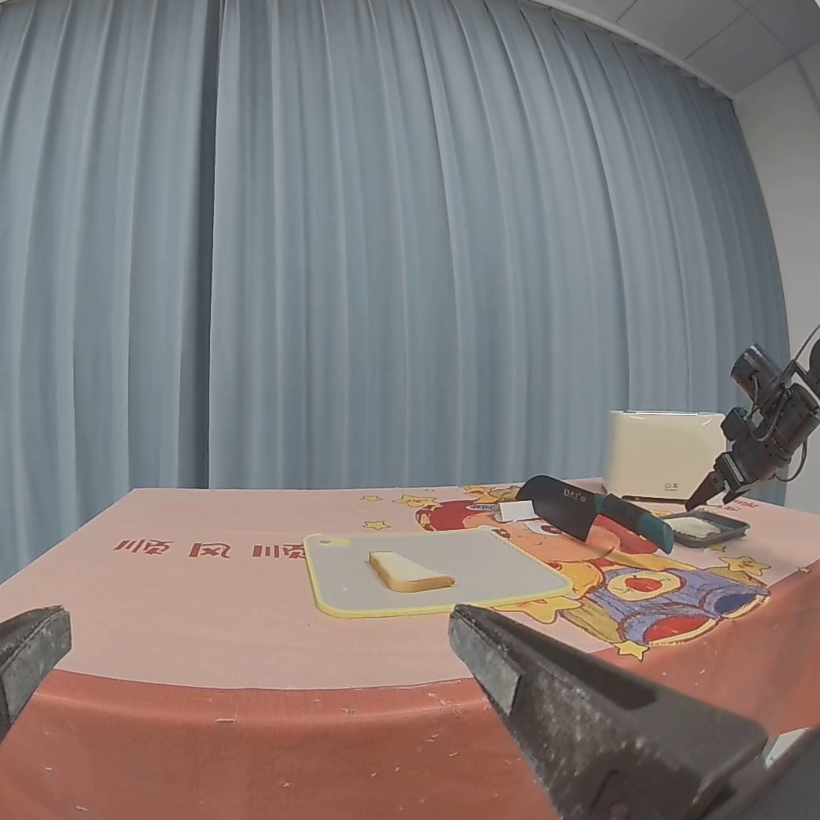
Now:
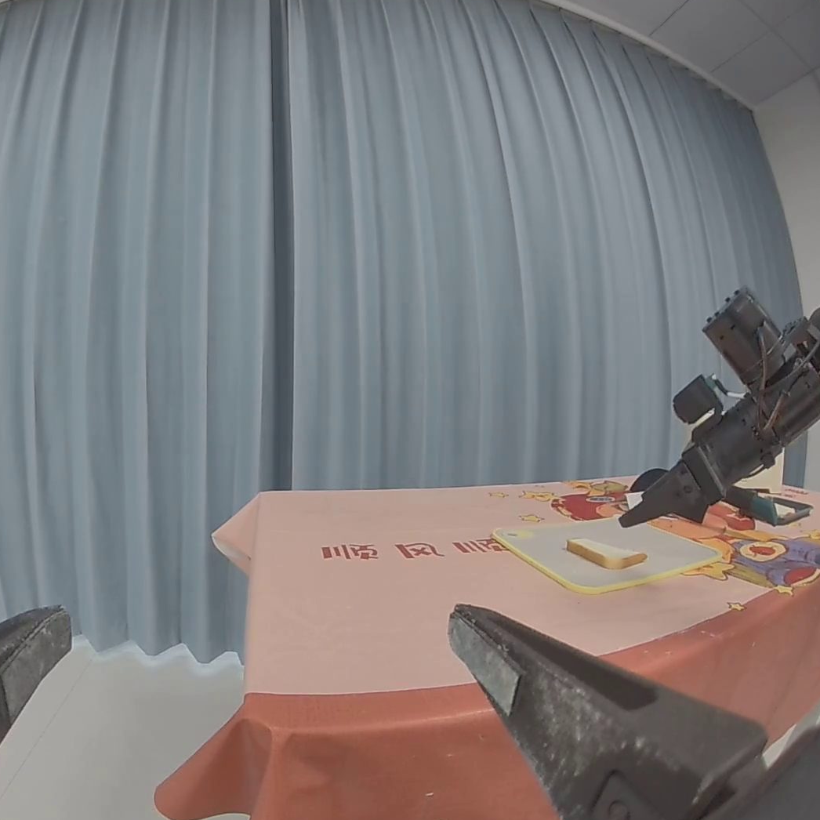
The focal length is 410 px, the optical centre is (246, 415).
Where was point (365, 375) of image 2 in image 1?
[284, 375]
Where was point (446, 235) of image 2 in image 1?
[374, 232]
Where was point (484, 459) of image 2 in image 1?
[412, 460]
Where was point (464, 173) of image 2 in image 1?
[397, 168]
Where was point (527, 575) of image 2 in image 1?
[291, 587]
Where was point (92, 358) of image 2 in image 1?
[27, 360]
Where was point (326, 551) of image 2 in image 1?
[123, 544]
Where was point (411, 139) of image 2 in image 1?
[342, 136]
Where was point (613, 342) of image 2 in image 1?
[561, 340]
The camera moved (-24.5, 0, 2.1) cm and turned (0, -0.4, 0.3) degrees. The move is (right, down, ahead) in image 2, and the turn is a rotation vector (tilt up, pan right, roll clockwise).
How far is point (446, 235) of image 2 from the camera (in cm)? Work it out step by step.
Same point in image 1: (374, 232)
Lens distortion: too large to triangulate
Depth ~ 123.7 cm
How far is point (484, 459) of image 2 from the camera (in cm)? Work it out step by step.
Same point in image 1: (412, 460)
Lens distortion: too large to triangulate
Depth ~ 124.3 cm
